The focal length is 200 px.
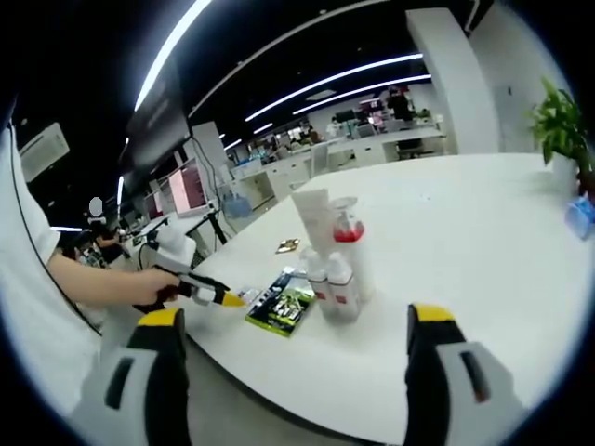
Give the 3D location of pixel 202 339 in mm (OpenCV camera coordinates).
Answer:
(-187, 235, 305)

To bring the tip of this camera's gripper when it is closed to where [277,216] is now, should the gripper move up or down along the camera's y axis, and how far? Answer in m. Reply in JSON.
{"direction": "up", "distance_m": 0.077}

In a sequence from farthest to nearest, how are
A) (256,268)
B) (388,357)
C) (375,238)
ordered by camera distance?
(256,268)
(375,238)
(388,357)

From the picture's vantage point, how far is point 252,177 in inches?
153.97

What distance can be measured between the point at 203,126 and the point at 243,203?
8.222 feet

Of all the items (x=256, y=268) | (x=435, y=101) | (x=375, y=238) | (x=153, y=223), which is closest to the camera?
(x=375, y=238)

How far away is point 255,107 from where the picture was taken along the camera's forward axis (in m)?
4.53

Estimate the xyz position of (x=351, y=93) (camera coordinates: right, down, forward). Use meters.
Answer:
(1.562, -3.598, 4.429)

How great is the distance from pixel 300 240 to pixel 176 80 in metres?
0.71

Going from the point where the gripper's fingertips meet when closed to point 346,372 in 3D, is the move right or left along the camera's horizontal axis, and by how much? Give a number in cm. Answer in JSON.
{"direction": "right", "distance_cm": 5.2}

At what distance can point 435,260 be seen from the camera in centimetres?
28.5

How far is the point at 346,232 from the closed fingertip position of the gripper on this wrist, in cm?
13.6

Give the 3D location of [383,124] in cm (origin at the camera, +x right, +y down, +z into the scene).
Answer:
(187.9, -210.6, 350.7)

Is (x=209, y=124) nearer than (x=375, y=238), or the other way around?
(x=375, y=238)

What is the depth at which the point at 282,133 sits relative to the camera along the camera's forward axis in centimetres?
511.9

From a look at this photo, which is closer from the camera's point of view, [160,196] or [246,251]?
[246,251]

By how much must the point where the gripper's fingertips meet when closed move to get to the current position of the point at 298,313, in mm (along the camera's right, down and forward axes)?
(-6, 100, 178)

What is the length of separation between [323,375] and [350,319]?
0.10m

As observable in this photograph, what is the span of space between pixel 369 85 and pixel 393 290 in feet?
19.30

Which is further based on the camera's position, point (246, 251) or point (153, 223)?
point (153, 223)

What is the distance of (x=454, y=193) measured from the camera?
45.0 cm

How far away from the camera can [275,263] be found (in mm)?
491

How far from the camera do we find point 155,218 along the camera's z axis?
1413 mm

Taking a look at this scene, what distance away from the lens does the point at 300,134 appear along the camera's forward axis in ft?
16.83

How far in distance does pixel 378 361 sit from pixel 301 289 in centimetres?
20.8

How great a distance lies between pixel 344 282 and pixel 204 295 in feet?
0.75

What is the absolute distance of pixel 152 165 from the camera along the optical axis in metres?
0.72
